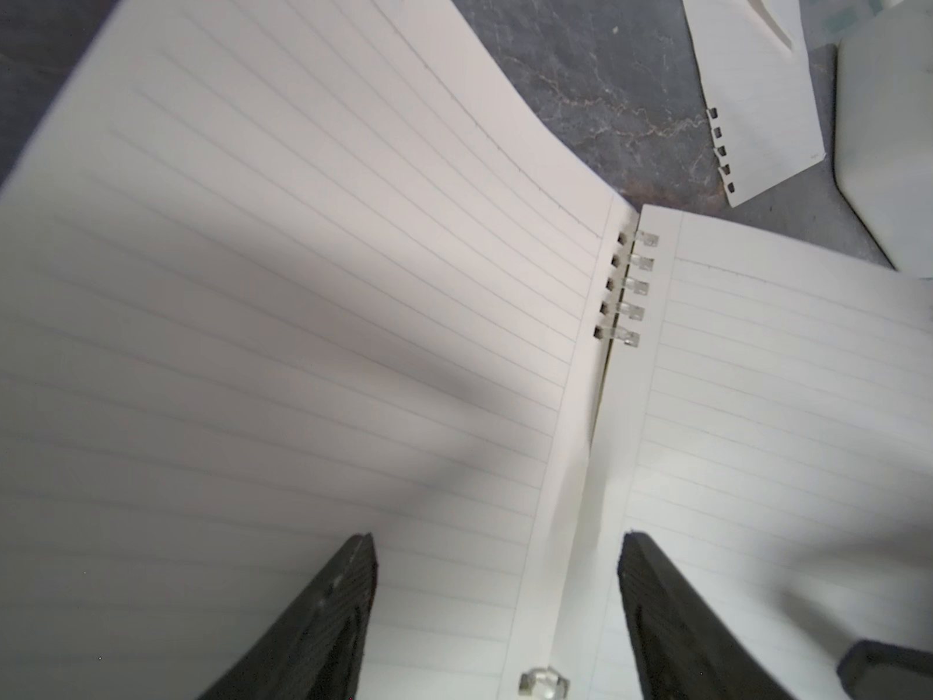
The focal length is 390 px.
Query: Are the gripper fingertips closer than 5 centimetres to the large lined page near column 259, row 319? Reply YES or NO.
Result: NO
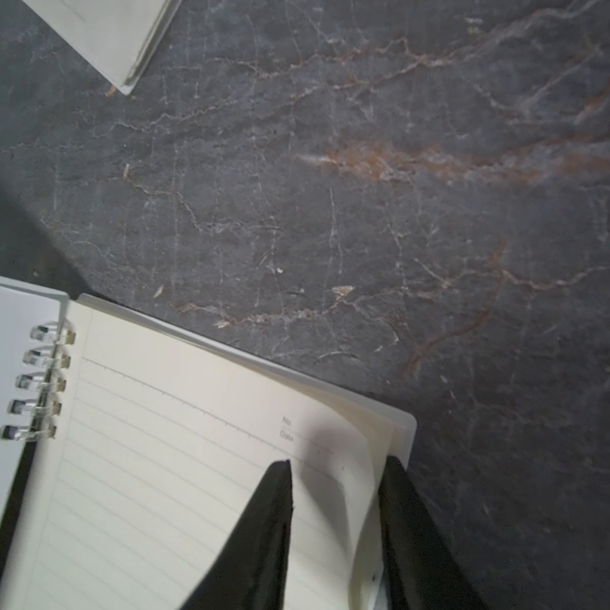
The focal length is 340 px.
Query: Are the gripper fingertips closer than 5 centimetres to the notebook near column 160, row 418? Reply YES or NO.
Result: NO
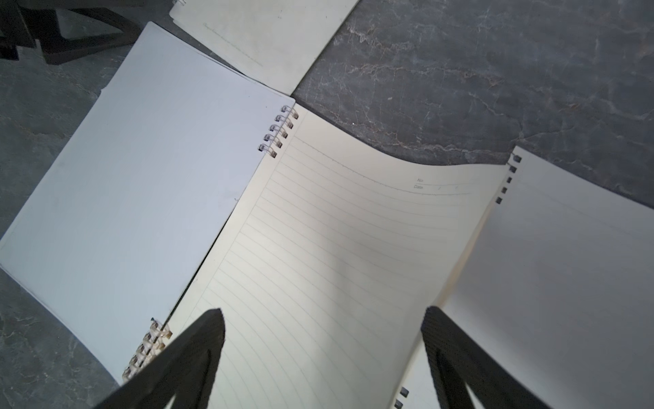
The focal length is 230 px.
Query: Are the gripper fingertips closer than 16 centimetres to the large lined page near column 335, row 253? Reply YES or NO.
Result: YES
